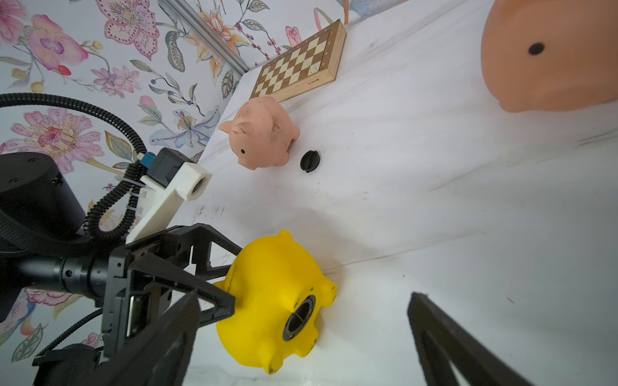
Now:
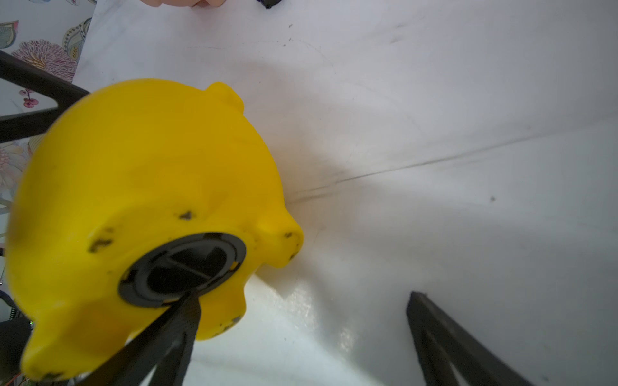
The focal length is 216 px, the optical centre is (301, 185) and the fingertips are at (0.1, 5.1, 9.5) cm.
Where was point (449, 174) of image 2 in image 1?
[387, 264]
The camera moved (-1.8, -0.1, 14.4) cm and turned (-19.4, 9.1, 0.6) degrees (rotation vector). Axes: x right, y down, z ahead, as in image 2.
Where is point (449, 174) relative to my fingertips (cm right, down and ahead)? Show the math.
Match in image 1: (387, 264)
Lens distortion: small
Corrected for the turn = (387, 264) rotated by (19.4, -9.1, -0.6) degrees = (346, 185)
Disparity in x = 346 - 449 = -103 px
Pixels from centre = 346 - 301 = 45 px
Depth = (focal length · move right - pixels from centre · move ahead) / disparity = (216 · (-1.8) - 45 · 14.4) / (-103) = (-388.8 - 648) / (-103) = -1036.8 / (-103) = 10.1 cm
Right of the camera = (x - centre x) · depth / focal length = (449 - 301) · 10.1 / 216 = 6.9 cm
Down from the camera = (y - centre y) · depth / focal length = (174 - 185) · 10.1 / 216 = -0.5 cm
Offset = (right, down, depth) - fingertips = (6.9, -0.5, 10.1) - (0.1, 5.1, 9.5) = (6.8, -5.6, 0.6) cm
Between the fingers? no
